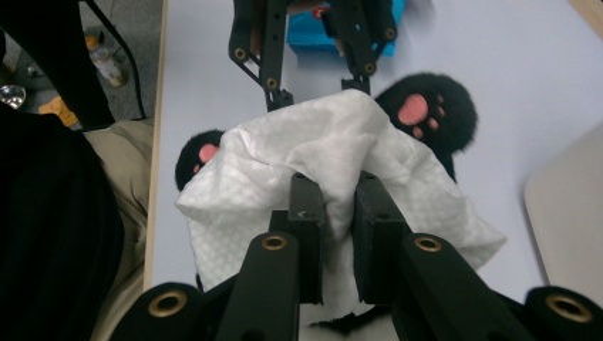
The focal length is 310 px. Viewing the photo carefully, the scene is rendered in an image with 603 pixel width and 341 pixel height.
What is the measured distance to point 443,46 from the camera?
1.162 ft

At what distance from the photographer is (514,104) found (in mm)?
316

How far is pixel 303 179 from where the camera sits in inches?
3.68

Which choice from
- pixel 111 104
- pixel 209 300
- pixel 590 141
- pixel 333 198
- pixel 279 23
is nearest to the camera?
pixel 209 300

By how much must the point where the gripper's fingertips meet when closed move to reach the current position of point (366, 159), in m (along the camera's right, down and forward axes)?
(0.012, -0.010, -0.012)

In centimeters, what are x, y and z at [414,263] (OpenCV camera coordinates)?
(2.2, 1.8, 6.0)

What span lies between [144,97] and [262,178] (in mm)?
1267

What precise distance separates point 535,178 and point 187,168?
0.293 meters

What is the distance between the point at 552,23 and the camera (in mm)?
378

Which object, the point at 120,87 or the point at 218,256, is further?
the point at 120,87

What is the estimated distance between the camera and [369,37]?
178mm

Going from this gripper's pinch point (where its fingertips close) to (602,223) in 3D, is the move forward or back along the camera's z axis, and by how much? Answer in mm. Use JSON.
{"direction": "forward", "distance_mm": 76}

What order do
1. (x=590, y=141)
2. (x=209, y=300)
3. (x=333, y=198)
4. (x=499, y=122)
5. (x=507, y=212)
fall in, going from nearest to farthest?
1. (x=209, y=300)
2. (x=333, y=198)
3. (x=590, y=141)
4. (x=507, y=212)
5. (x=499, y=122)

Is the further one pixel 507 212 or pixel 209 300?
pixel 507 212

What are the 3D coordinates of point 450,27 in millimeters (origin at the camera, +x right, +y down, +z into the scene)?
(179, -172, 370)

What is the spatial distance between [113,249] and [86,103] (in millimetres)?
313

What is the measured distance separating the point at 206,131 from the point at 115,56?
1254 millimetres

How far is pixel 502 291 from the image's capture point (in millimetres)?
232

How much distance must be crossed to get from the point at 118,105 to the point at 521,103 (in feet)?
4.127

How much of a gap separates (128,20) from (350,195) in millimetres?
1647

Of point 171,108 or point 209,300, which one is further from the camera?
point 171,108

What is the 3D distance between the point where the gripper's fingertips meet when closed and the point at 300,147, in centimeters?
2.4

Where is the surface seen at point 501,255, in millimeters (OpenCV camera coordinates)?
(160, 68, 245)

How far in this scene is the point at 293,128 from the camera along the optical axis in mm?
98

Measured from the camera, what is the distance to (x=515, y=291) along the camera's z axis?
23.2 cm

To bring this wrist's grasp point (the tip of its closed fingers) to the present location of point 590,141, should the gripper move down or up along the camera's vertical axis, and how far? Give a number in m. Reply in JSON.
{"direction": "up", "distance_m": 0.025}

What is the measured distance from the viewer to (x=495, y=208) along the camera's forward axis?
263mm
